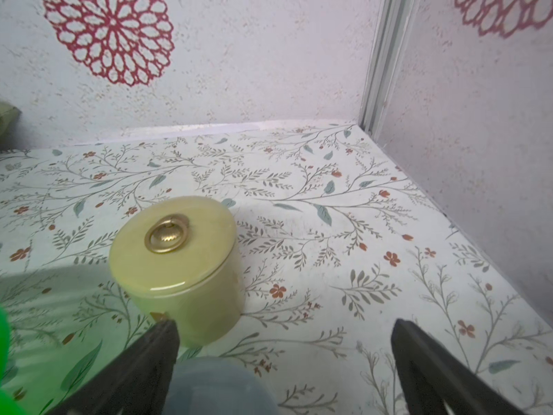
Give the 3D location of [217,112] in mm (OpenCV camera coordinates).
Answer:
(-120, -181, 476)

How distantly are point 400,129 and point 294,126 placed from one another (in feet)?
0.688

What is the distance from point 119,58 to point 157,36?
0.074 meters

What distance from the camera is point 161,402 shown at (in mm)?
88

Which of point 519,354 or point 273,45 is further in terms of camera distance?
point 273,45

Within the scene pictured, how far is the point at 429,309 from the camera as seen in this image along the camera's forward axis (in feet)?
0.690

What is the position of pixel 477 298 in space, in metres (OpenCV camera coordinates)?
(0.192, 0.081, 0.215)

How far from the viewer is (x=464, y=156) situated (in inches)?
12.57

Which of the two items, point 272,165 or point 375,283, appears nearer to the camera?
point 375,283

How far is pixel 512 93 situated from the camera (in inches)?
9.93

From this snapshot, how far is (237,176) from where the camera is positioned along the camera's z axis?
36.0 centimetres

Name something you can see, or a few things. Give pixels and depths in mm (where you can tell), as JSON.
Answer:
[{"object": "blue canister", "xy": [217, 387]}, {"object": "yellow canister", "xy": [178, 265], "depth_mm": 142}, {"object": "brass ring", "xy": [164, 235]}]

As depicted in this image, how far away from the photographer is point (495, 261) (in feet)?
0.963

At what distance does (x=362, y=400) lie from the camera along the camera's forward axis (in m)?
0.166

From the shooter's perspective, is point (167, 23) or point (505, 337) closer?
point (505, 337)

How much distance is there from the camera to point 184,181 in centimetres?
35.3

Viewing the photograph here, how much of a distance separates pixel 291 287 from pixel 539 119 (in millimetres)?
305

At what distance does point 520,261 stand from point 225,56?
0.519 metres
